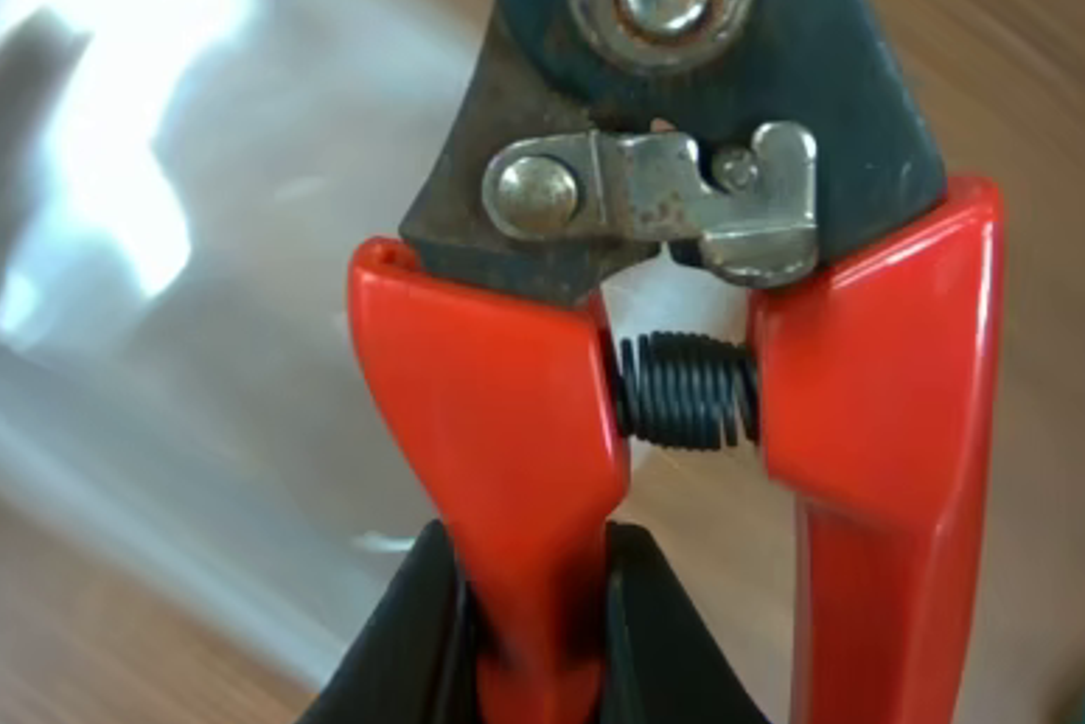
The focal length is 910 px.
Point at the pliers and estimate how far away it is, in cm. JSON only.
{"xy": [691, 122], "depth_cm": 7.3}
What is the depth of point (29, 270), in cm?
36.7
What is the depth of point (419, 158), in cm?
38.5
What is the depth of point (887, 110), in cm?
7.2
